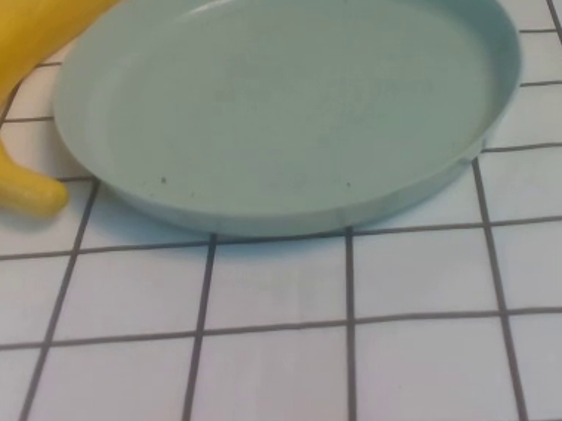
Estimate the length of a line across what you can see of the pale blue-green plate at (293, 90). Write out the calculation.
Actual size ≈ 18.1 cm
Edge pixels: (54, 101), (517, 81)
Size in pixels = sqrt((517 - 54)^2 + (101 - 81)^2) = 463 px
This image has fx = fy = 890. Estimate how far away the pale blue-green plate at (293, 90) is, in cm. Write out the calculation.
Depth = focal length * actual size / size in pixels = 890 * 18.1 / 463 = 34.8 cm
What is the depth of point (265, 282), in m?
0.294
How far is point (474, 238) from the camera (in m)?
0.308
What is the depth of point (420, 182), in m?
0.306
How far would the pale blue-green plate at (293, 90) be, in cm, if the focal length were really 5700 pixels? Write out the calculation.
Depth = focal length * actual size / size in pixels = 5700 * 18.1 / 463 = 222.8 cm
